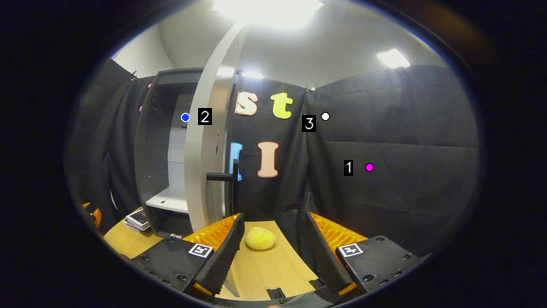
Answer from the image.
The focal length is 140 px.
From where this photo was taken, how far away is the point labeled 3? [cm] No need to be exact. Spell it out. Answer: ninety-three centimetres
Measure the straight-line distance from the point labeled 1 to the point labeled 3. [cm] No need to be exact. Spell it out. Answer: fifty-three centimetres
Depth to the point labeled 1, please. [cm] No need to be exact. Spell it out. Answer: sixty-one centimetres
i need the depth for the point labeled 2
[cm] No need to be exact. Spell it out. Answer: fifty-three centimetres
